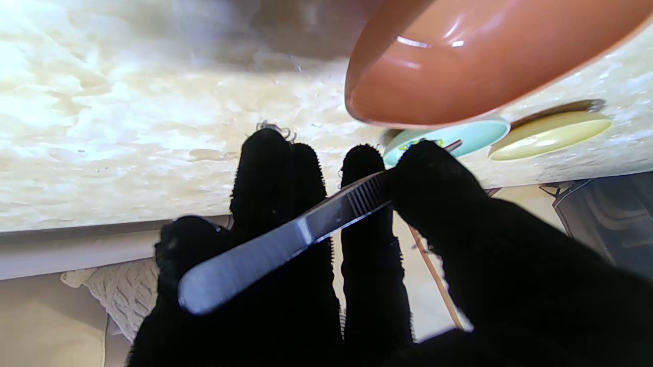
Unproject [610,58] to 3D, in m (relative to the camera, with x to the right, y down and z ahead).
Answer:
(0.194, -0.080, 0.178)

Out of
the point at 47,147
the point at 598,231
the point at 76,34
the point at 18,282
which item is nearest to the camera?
the point at 76,34

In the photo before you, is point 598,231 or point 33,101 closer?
point 33,101

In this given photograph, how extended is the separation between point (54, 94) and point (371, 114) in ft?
0.521

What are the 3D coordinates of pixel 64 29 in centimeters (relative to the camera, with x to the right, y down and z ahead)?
(-9.6, -5.9, 10.6)

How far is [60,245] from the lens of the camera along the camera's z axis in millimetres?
410

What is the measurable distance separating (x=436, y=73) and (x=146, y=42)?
13.5 centimetres

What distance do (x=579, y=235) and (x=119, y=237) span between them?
3.290 ft

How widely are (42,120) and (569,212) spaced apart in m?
0.986

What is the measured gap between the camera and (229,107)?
174 millimetres

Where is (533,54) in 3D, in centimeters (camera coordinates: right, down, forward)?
(9.6, -5.5, 12.0)

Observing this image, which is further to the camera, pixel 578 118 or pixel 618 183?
pixel 618 183

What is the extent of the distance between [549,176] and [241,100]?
750 millimetres

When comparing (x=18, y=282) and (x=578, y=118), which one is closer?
(x=578, y=118)

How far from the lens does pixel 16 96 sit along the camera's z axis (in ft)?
0.449

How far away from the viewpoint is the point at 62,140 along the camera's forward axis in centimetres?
18.4

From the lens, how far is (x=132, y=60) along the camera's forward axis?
0.126m

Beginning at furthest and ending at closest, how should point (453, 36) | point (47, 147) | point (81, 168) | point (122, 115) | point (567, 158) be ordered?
point (567, 158), point (81, 168), point (47, 147), point (122, 115), point (453, 36)

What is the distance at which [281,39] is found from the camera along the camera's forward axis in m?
0.126

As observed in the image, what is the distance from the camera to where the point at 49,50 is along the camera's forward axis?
114 mm

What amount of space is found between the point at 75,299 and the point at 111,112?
37.8 centimetres

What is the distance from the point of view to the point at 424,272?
1.838 ft

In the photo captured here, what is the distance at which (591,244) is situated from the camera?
2.268 ft
